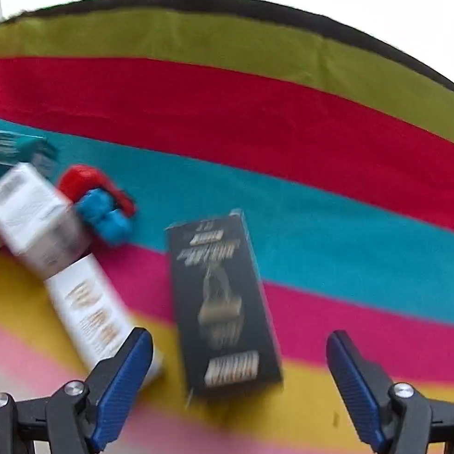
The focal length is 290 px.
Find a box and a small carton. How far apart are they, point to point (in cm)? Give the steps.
Box: pixel (226, 336), depth ≈ 12.0 cm
Small carton: pixel (36, 221), depth ≈ 13.9 cm
Gap across the image ≈ 13.0 cm
Depth gap = 13.9 - 12.0 = 1.9 cm
Distance = √(gap across the image² + depth gap²) = √(13.0² + 1.9²) = 13.1 cm
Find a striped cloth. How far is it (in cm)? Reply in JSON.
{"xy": [404, 221], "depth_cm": 18.2}
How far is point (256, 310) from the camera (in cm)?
12.5
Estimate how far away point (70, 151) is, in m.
0.198
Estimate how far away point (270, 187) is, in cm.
19.1
